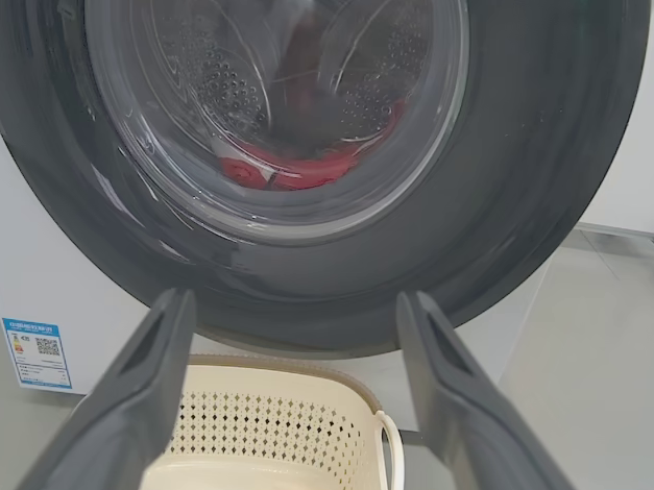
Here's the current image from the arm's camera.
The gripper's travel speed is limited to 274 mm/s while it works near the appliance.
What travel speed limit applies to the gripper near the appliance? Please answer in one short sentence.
The gripper's travel speed is limited to 274 mm/s.

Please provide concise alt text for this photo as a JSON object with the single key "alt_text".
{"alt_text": "Two gripper fingers in front of a washing machine with red fabric behind its round door and a perforated basket below"}

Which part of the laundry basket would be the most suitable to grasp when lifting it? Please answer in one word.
Handle

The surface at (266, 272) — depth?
around 44.0 cm

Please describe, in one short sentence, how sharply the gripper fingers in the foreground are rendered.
The gripper fingers appear soft and somewhat blurred.

